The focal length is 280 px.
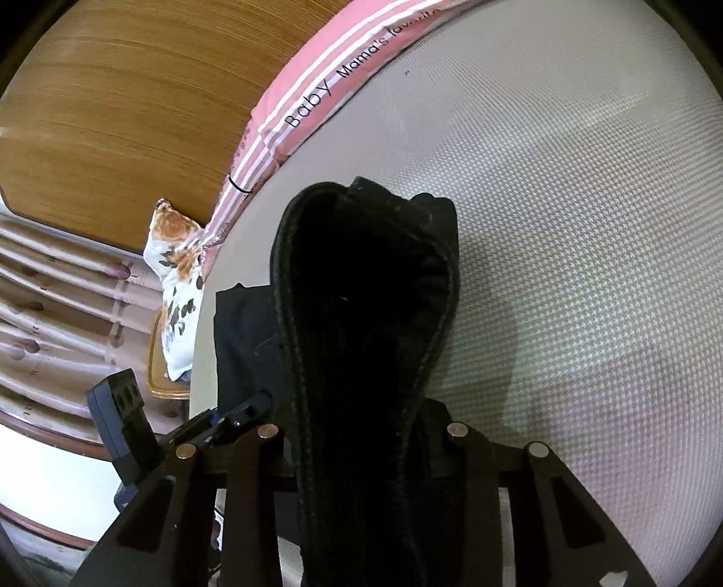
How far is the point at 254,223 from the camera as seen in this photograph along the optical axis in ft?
1.52

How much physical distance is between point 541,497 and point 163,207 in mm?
1037

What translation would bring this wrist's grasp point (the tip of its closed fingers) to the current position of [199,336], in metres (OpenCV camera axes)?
(-0.426, 0.041, 0.524)

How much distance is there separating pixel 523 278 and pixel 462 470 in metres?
0.09

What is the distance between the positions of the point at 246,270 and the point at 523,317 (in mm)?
426

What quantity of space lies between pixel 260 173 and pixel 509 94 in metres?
0.43

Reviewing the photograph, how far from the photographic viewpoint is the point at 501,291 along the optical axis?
124 mm

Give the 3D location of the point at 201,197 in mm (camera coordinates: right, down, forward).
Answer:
(-492, -342, 720)

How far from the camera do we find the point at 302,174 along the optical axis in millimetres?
350

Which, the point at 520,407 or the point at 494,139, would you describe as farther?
the point at 494,139

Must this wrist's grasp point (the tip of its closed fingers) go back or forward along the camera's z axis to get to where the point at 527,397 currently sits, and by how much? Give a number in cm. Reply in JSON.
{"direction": "back", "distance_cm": 2.8}

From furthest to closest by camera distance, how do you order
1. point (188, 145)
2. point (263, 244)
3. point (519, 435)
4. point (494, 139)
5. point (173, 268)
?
point (173, 268), point (188, 145), point (263, 244), point (494, 139), point (519, 435)

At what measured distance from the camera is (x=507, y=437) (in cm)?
10.4

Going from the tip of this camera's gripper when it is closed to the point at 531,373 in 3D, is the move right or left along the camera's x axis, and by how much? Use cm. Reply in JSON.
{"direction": "right", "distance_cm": 7.3}

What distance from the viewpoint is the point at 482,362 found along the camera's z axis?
0.12 metres

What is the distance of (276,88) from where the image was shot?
1.036ft

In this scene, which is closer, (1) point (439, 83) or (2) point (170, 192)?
(1) point (439, 83)

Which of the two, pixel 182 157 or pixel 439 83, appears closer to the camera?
pixel 439 83

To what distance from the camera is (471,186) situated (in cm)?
15.0

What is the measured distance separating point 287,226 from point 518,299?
105mm

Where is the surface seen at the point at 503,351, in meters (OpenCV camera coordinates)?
(0.066, 0.020, 0.117)

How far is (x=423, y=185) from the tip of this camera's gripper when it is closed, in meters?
0.14

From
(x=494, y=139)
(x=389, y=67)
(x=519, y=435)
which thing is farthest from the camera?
(x=389, y=67)

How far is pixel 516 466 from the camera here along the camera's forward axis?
0.07 metres

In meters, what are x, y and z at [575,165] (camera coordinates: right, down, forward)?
(0.113, -0.074, 0.099)

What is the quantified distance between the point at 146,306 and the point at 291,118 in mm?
1103

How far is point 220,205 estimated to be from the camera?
52.9cm
